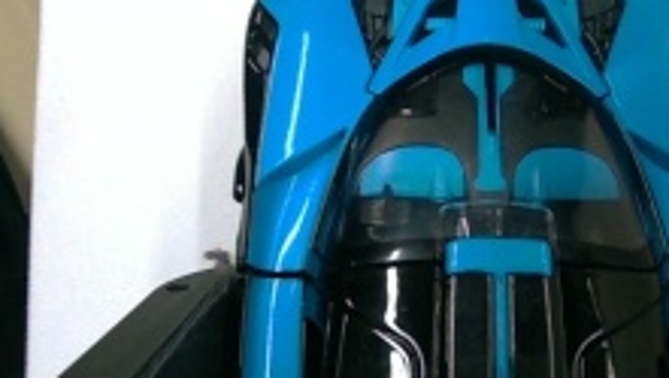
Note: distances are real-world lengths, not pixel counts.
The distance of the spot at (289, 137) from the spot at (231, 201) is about 2.9 cm.
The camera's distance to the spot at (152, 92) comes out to 12.3 cm.
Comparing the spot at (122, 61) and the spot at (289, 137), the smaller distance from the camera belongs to the spot at (289, 137).
